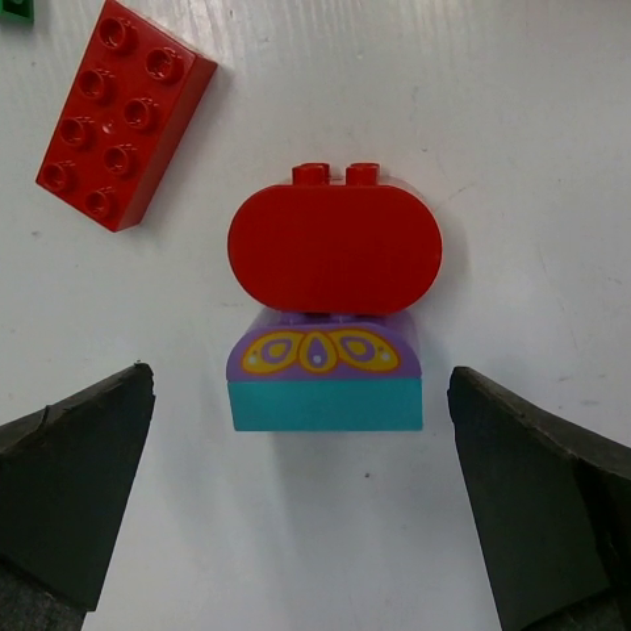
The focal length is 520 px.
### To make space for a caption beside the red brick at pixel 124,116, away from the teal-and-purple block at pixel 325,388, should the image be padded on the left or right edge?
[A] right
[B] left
[B]

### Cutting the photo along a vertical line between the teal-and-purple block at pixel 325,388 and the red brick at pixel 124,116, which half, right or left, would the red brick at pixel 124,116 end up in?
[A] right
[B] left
[B]

